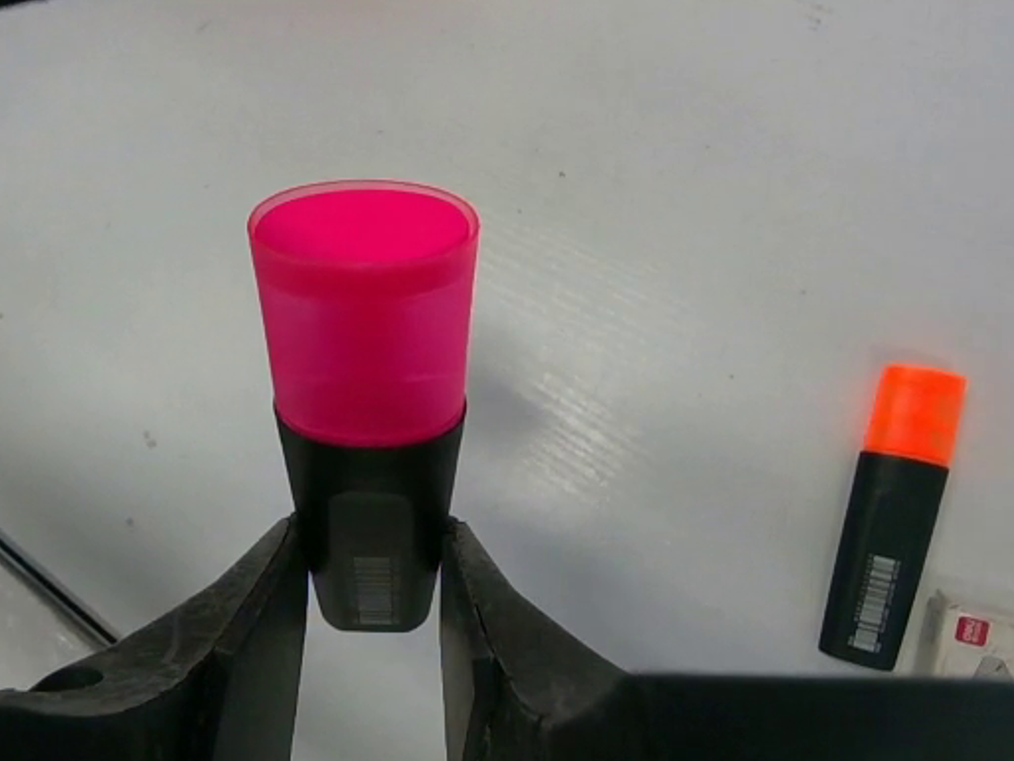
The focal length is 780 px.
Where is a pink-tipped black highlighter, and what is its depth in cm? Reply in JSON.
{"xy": [342, 279], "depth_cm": 9.5}
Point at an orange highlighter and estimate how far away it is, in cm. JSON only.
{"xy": [902, 471], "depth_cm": 26.3}
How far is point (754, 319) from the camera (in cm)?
29.8
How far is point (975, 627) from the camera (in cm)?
24.9
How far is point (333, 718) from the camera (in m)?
0.33
